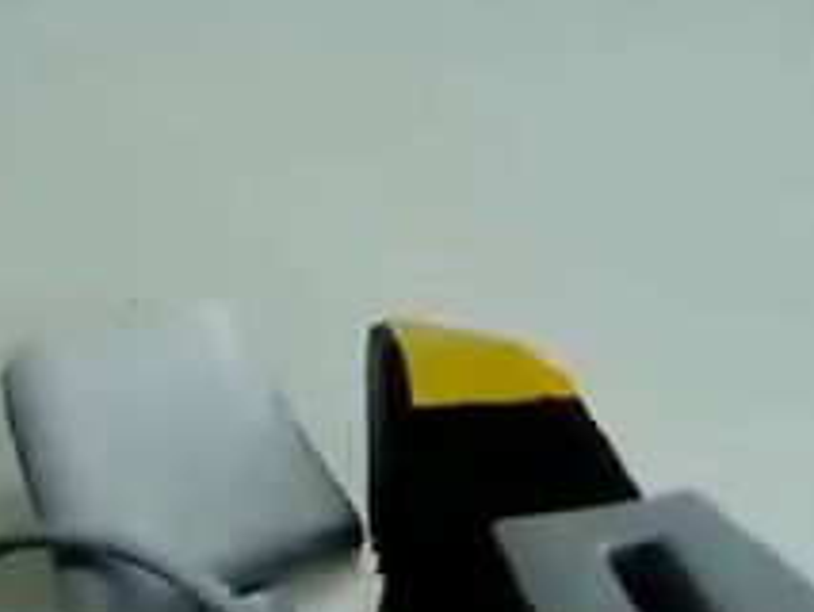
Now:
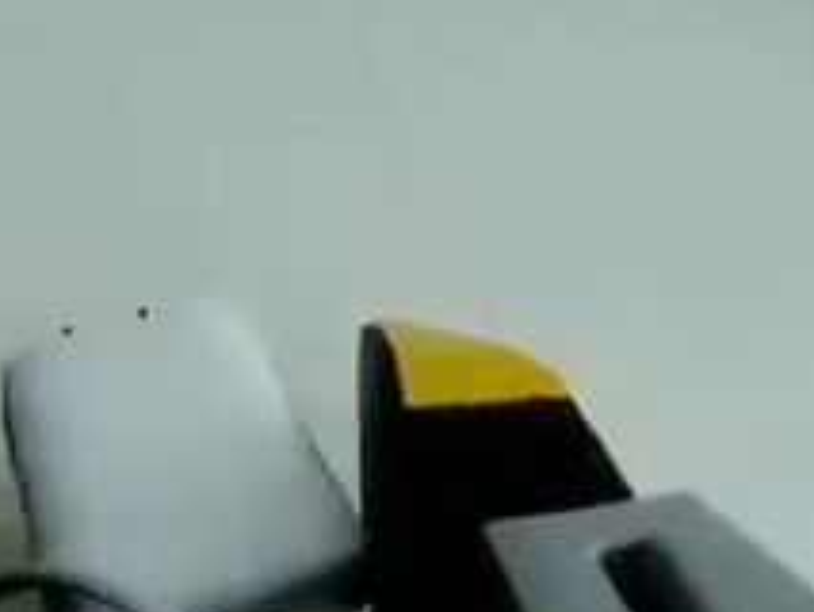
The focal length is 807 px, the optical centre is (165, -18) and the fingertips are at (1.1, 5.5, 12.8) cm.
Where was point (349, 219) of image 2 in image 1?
[403, 224]
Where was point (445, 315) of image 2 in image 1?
[457, 315]
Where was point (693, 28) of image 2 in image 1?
[769, 41]
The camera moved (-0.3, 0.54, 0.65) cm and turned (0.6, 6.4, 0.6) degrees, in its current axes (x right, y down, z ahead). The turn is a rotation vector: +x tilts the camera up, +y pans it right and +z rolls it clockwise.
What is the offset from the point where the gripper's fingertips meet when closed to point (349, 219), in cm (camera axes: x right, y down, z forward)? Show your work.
In image 1: (403, 224)
Lens distortion: too large to triangulate
Depth by eye ≈ 17.5 cm
Right of the camera ≈ 4.2 cm
Down from the camera ≈ 5.4 cm
Offset = (right, down, depth) − fingertips = (4.2, 5.4, 17.5) − (1.1, 5.5, 12.8) = (3.1, -0.1, 4.7) cm
Between the fingers? no
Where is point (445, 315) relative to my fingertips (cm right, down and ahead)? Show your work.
In image 1: (457, 315)
Lens distortion: too large to triangulate
Depth by eye ≈ 14.1 cm
Right of the camera ≈ 5.4 cm
Down from the camera ≈ 6.5 cm
Offset = (right, down, depth) − fingertips = (5.4, 6.5, 14.1) − (1.1, 5.5, 12.8) = (4.3, 1.0, 1.3) cm
Between the fingers? maybe
